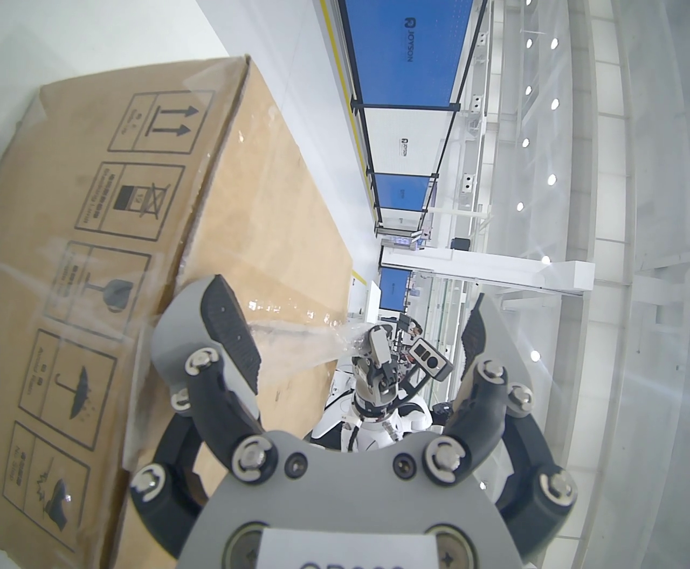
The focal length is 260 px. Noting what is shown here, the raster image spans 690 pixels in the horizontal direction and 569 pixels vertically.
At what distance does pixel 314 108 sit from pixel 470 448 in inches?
94.38

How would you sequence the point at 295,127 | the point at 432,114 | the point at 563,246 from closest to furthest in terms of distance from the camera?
the point at 295,127 < the point at 432,114 < the point at 563,246

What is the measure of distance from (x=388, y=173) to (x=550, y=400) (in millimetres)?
5136

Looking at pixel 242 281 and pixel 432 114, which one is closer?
pixel 242 281

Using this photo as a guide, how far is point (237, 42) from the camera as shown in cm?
107.1

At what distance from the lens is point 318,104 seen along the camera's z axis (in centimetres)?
202.7

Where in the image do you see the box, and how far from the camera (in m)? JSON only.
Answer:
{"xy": [98, 225], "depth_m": 0.100}

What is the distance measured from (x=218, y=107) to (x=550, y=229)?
6141 millimetres

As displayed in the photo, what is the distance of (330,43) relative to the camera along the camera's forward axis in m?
1.98

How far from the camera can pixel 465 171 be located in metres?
5.58

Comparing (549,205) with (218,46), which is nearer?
(218,46)

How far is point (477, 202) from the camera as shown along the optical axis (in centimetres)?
587.8

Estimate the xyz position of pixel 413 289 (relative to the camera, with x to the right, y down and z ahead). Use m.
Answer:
(1.739, 0.116, 7.139)

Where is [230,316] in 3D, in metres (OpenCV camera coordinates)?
(-0.047, 0.012, 0.099)

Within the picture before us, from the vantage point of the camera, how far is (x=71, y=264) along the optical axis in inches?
3.84

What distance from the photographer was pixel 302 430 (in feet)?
0.91

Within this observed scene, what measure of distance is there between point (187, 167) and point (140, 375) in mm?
80

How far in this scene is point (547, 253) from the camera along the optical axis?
4838mm
